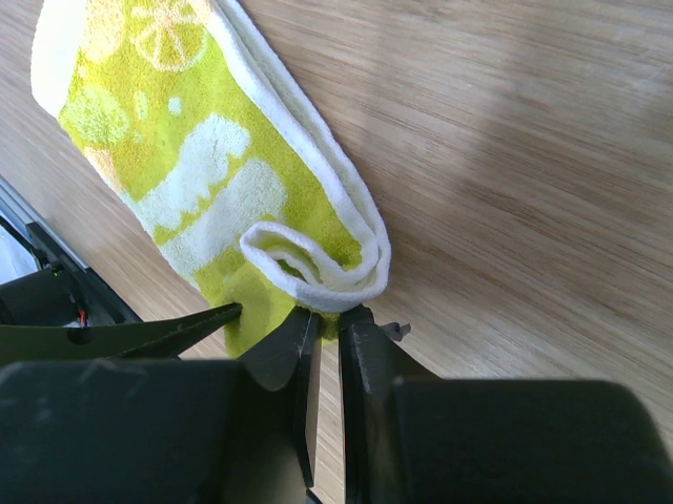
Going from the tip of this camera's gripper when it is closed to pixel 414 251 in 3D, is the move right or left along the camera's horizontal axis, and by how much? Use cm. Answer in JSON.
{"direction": "right", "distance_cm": 2.8}

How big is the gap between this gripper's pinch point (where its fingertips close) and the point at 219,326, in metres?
0.077

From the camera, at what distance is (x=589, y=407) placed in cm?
3.3

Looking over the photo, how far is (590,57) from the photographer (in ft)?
0.279

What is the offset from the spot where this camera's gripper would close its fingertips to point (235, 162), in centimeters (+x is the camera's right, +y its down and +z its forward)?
(-3.7, -5.2, 0.8)

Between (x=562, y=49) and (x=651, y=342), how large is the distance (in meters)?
0.072

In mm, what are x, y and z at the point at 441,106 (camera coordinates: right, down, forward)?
(28, -39, 110)

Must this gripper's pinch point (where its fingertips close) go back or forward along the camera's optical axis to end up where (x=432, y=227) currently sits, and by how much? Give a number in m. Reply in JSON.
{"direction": "back", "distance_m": 0.023}

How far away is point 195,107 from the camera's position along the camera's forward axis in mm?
160

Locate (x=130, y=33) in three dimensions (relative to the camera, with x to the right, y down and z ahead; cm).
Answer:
(-8.4, -8.9, 16.6)

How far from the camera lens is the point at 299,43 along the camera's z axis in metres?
0.132

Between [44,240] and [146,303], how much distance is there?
0.202 m

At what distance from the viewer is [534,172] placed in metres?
0.101

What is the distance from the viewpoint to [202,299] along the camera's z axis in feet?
0.836

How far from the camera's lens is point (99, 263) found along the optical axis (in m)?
0.370

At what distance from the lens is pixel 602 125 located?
3.47 inches

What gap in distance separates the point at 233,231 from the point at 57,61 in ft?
0.422

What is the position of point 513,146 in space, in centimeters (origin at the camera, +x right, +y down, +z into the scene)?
(4.4, -2.6, 10.2)

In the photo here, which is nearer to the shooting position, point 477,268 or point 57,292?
point 477,268

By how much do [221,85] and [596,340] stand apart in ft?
0.470

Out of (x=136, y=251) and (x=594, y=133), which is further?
(x=136, y=251)

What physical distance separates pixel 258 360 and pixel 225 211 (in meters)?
0.102

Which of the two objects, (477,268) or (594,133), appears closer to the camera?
(594,133)

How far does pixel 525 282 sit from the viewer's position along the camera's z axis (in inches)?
4.47

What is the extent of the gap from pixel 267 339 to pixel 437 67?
8.1cm

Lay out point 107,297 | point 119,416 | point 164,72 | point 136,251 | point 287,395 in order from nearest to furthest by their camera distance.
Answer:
point 119,416 < point 287,395 < point 164,72 < point 136,251 < point 107,297

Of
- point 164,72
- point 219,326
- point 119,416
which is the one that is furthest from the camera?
point 219,326
